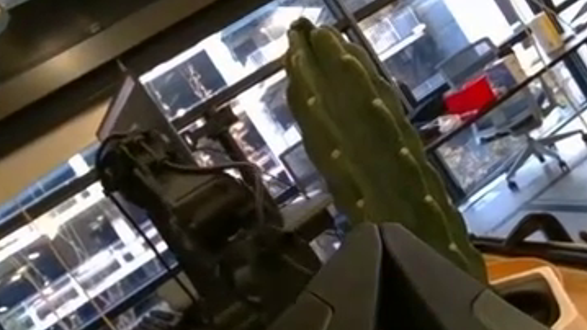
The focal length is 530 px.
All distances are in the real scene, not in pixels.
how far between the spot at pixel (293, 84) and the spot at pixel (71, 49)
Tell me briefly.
Close to 366 centimeters.

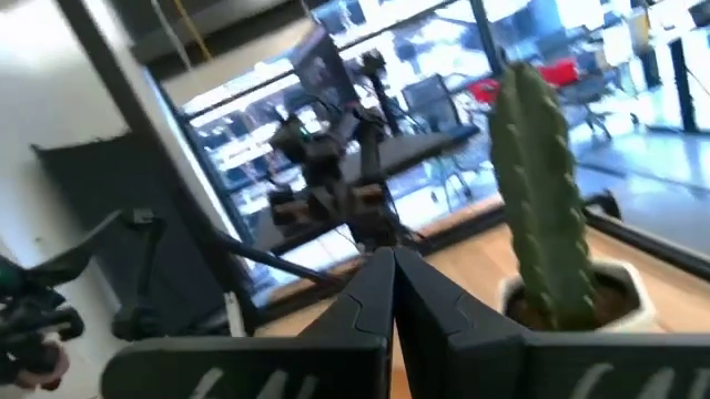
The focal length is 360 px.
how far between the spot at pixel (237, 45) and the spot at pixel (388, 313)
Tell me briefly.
Close to 391 centimeters.

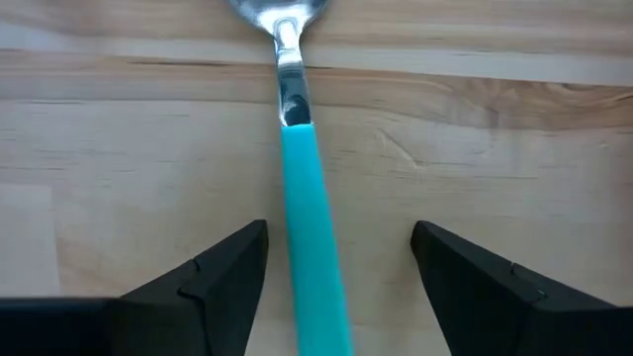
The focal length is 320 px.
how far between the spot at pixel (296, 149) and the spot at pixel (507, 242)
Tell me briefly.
Close to 8 centimeters.

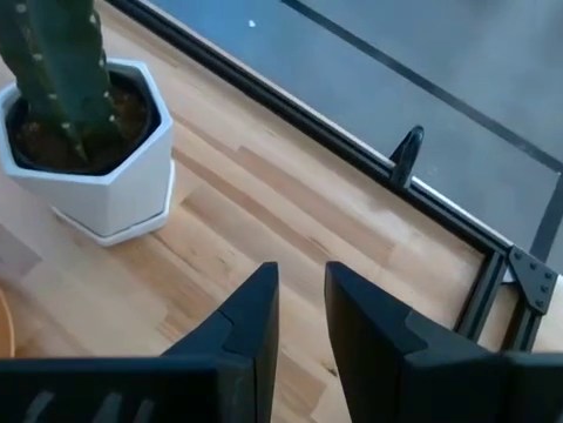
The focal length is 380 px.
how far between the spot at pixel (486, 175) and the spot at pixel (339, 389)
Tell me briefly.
Close to 173 centimeters.

